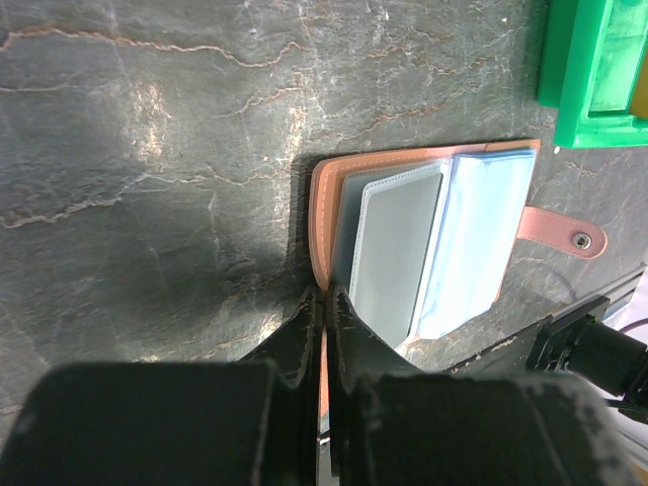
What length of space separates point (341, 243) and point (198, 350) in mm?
60

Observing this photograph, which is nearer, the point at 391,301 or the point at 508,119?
the point at 391,301

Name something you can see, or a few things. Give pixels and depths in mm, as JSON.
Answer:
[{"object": "grey card", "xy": [394, 253], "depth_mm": 163}]

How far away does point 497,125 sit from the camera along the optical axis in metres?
0.19

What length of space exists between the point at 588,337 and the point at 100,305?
0.46 meters

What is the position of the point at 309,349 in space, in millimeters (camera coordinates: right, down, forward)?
(-5, 23, 88)

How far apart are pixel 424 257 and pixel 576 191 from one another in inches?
7.47

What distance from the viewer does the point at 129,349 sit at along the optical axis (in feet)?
0.37

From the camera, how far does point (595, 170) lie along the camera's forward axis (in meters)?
0.31

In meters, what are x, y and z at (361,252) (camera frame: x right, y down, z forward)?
(0.012, 0.003, 0.149)

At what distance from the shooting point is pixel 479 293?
23.3 cm

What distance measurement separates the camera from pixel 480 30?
0.16m

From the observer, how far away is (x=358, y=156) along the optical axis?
0.449 feet

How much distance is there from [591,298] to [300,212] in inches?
18.35

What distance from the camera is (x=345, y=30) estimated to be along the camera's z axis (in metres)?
0.12

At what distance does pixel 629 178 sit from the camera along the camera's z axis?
14.96 inches

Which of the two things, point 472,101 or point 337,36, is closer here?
point 337,36
